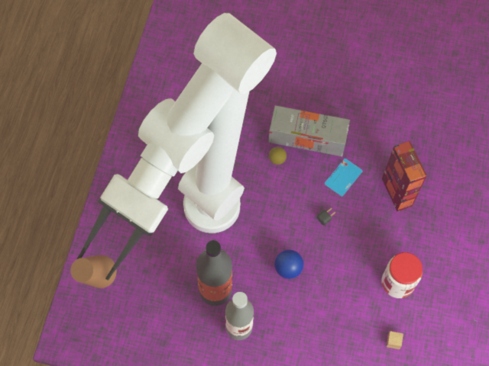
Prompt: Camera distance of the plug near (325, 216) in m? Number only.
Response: 2.28

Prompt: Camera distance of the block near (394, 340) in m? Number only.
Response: 2.17

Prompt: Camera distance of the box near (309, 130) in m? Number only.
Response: 2.32

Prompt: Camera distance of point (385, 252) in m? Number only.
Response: 2.28

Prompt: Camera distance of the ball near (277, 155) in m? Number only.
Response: 2.32

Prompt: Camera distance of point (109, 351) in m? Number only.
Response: 2.18

